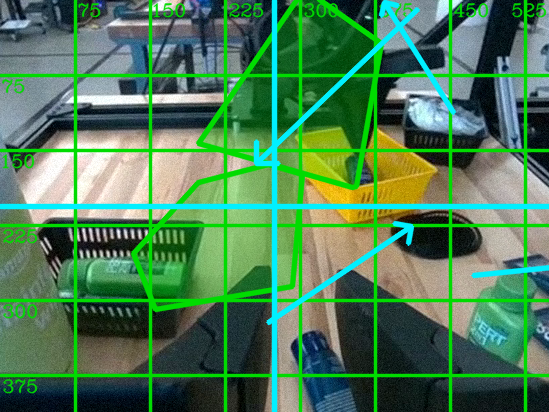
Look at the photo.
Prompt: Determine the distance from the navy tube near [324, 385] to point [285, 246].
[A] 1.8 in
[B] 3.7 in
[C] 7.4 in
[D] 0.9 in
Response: C

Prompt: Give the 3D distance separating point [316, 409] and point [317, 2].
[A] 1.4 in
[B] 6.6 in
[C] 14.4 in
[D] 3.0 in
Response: C

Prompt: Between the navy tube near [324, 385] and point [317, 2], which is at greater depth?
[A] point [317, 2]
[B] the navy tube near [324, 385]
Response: A

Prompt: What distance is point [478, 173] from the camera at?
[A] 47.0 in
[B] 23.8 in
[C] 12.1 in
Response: B

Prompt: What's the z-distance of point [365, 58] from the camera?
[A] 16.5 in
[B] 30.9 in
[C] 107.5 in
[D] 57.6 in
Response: A

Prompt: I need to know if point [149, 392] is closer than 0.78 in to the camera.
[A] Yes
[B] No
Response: B

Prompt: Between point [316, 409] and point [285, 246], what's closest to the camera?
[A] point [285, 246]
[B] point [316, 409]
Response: B

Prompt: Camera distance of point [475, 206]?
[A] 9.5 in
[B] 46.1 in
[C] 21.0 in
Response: C

